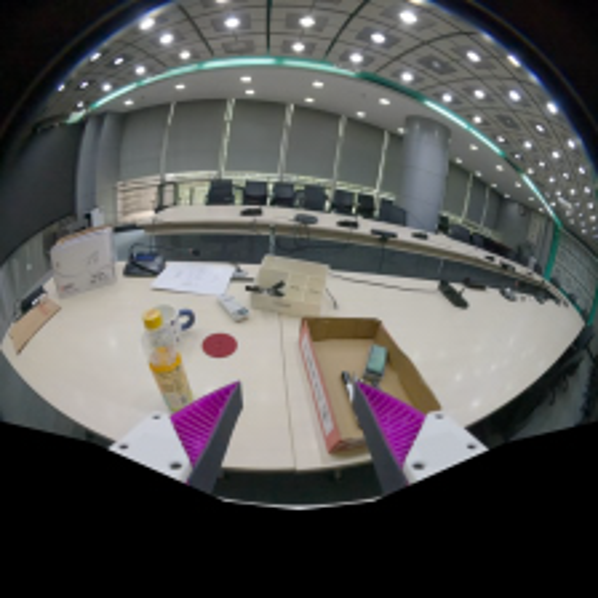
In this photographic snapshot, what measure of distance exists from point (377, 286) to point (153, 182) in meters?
5.534

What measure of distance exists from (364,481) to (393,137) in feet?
22.939

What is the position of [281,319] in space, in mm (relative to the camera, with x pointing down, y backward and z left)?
(62, -697, 53)

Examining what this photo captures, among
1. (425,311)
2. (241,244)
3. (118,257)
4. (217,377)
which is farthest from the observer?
(118,257)

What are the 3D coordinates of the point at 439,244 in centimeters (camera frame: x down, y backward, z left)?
(-63.4, -233.1, -163.9)

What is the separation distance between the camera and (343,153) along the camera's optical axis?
4924mm

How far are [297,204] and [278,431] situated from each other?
207.55 inches

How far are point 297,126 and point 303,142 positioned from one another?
1.465 ft

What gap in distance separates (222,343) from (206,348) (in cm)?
4.5

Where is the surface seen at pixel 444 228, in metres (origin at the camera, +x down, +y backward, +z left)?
(-2.210, -6.076, -4.575)

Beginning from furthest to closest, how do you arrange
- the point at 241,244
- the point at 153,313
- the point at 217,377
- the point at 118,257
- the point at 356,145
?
the point at 356,145
the point at 118,257
the point at 241,244
the point at 217,377
the point at 153,313

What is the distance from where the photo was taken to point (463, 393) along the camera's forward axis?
1.534 ft

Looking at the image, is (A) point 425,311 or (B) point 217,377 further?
(A) point 425,311

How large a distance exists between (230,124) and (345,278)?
5.175 metres

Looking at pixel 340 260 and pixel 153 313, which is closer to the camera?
pixel 153 313

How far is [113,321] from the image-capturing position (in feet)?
1.796

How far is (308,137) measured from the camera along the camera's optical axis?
15.012ft

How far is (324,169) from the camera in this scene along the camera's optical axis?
5086 millimetres

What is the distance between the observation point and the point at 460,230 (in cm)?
314.4

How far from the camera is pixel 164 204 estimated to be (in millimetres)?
4482

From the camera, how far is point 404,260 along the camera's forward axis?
124.46 inches

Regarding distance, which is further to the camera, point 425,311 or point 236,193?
point 236,193

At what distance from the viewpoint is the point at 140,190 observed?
4.083 metres
